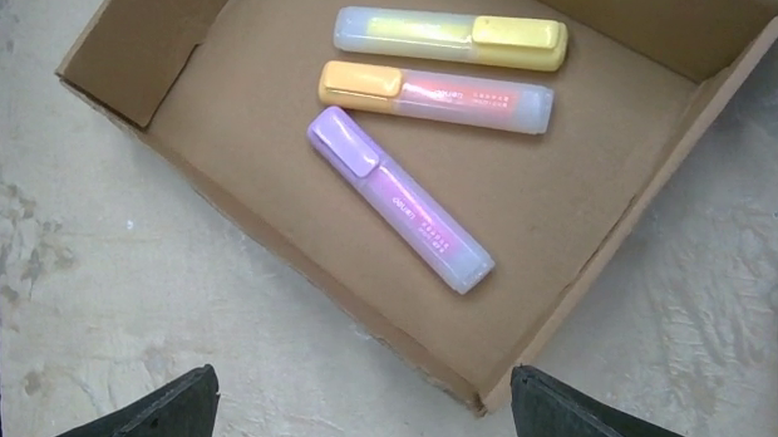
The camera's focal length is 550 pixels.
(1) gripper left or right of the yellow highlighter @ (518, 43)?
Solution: left
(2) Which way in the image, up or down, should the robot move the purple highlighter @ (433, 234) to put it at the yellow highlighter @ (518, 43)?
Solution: up
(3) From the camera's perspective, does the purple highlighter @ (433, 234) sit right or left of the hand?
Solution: right
